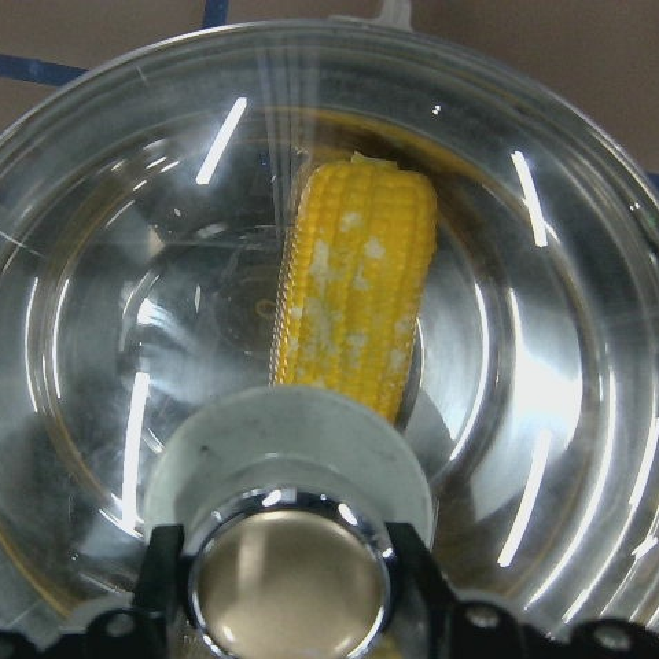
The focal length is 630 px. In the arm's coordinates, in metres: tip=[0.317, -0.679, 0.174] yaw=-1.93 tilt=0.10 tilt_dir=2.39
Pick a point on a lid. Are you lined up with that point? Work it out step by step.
Lid: at (89, 284)
Going straight down, the gripper lands at: (283, 563)
Error right in the image ~ -0.077 m
Error up in the image ~ 0.058 m
Image right, in the arm's axes = (cos(yaw), sin(yaw)) = (cos(-1.93), sin(-1.93)) = (-0.352, -0.936)
Image up, in the arm's axes = (-sin(yaw), cos(yaw)) = (0.936, -0.352)
Move = error right * image right + error up * image up = -0.077 * (-0.352, -0.936) + 0.058 * (0.936, -0.352) = (0.081, 0.052) m
Goal = tip + move = (0.317, -0.679) + (0.081, 0.052) = (0.398, -0.627) m
Length of the move = sqrt(0.081**2 + 0.052**2) = 0.096 m
Lined up (within 0.02 m)? 0.096 >= 0.02, so no
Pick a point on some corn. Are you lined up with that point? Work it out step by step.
Corn: at (361, 243)
Going straight down, the gripper lands at: (283, 563)
Error right in the image ~ 0.029 m
Error up in the image ~ 0.075 m
Image right, in the arm's axes = (cos(yaw), sin(yaw)) = (cos(-1.93), sin(-1.93)) = (-0.352, -0.936)
Image up, in the arm's axes = (-sin(yaw), cos(yaw)) = (0.936, -0.352)
Move = error right * image right + error up * image up = 0.029 * (-0.352, -0.936) + 0.075 * (0.936, -0.352) = (0.060, -0.054) m
Goal = tip + move = (0.317, -0.679) + (0.060, -0.054) = (0.377, -0.733) m
Length of the move = sqrt(0.060**2 + (-0.054)**2) = 0.081 m
Lined up (within 0.02 m)? 0.081 >= 0.02, so no
